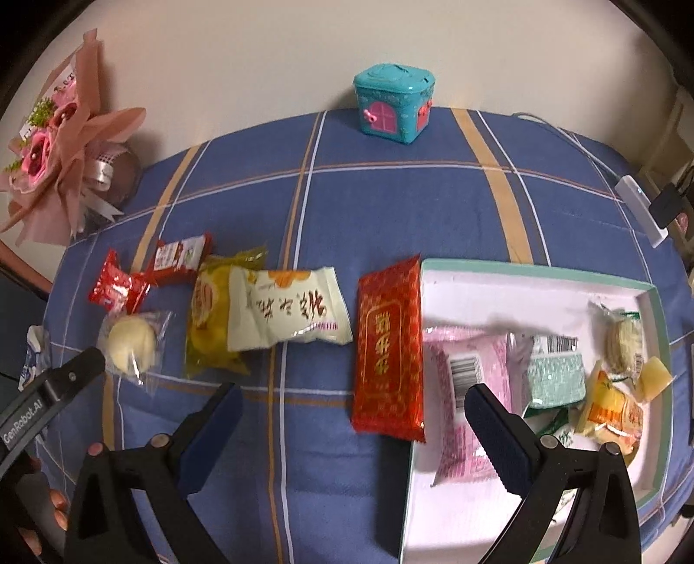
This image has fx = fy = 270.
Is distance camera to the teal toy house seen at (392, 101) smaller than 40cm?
Yes
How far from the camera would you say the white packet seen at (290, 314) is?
185mm
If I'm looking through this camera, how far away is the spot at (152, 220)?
292mm
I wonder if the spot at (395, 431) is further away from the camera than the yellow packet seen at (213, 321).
No
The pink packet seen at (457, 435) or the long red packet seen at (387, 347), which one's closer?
The pink packet
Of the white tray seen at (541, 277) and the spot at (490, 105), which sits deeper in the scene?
The spot at (490, 105)
